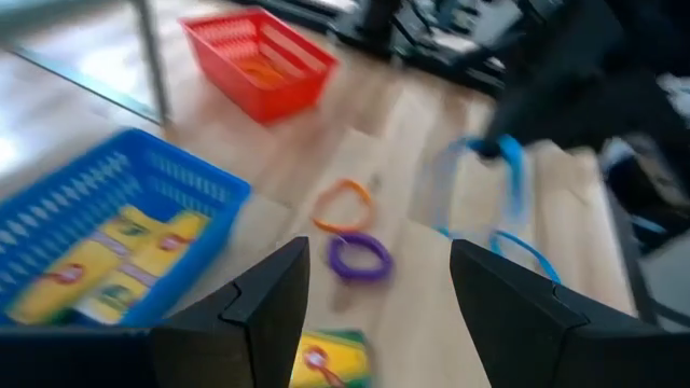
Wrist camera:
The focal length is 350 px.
Prompt: How much should the claw move across and up or down to aim at the yellow rectangular crayon box near (x=76, y=274), in inches? Roughly is fine. Spell it out.
Response: Left by seven inches and down by three inches.

Prompt: Where does the yellow cardboard crayon box near (x=331, y=359) sit relative to the end effector, in its frame, along all three axes, in inches? Roughly is fine. Spell it out.
Response: Left by one inch, down by five inches and forward by three inches.

